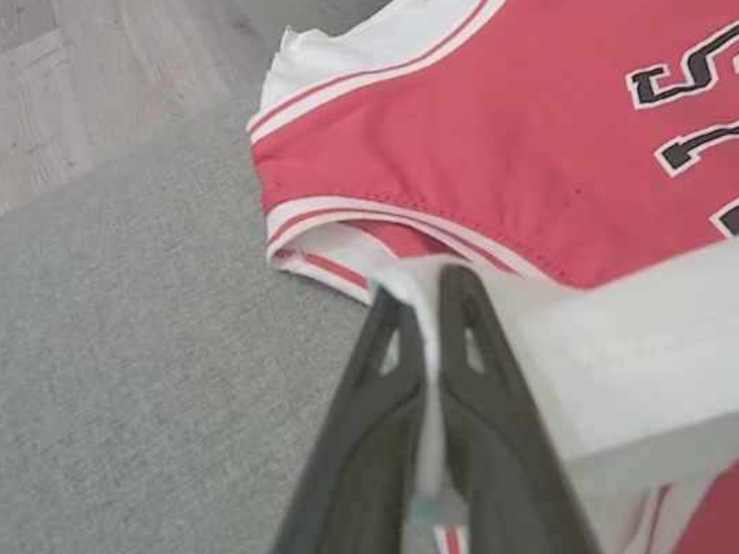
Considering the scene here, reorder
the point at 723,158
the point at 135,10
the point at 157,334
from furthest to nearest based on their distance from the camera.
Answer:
1. the point at 135,10
2. the point at 157,334
3. the point at 723,158

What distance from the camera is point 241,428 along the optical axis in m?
0.214

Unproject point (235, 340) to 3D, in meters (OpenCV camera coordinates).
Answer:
(-0.044, 0.021, 0.232)

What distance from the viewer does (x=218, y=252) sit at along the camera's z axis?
25.7cm

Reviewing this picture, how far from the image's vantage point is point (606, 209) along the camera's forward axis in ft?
0.707

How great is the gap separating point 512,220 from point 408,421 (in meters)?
0.149

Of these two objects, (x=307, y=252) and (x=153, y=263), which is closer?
(x=307, y=252)

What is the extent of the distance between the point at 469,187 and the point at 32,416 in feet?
0.545

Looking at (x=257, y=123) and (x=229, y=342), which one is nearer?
(x=229, y=342)

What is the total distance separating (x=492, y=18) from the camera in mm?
289

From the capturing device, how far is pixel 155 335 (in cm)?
24.3

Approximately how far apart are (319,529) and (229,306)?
18.1 centimetres

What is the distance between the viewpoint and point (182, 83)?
89.7cm

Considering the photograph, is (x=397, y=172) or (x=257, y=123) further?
(x=257, y=123)

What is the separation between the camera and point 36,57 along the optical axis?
988mm

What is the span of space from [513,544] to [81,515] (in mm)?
185

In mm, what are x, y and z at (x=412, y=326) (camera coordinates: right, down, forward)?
(6, 6, 90)

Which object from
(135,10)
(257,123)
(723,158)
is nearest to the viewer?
(723,158)

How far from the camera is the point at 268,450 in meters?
0.208

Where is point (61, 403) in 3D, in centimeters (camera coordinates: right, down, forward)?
(-10.2, 4.2, 23.8)

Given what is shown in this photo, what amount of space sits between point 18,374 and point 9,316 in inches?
1.21

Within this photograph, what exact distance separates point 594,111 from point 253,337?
14.5 cm

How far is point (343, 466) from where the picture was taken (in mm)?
72
